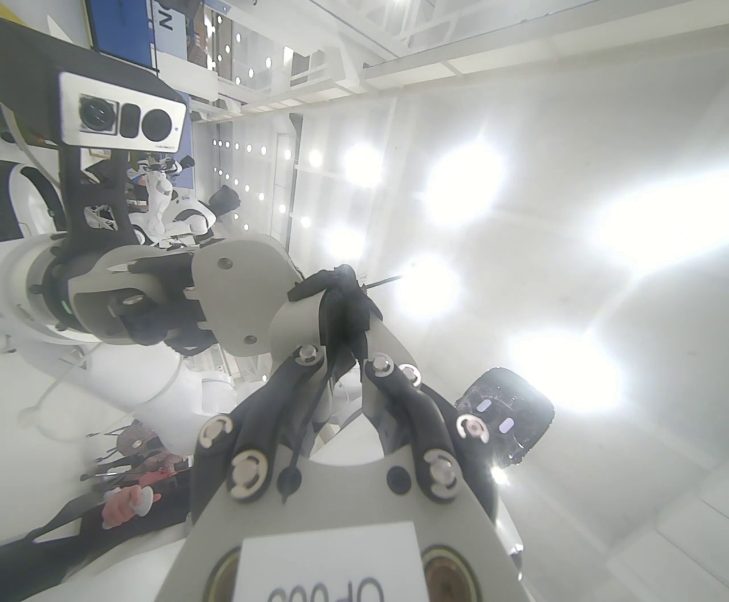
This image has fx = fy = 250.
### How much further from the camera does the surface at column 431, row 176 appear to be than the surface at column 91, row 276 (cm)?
400 cm

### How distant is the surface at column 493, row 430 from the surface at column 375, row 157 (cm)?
518 cm

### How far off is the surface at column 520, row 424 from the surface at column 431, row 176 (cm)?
435 cm

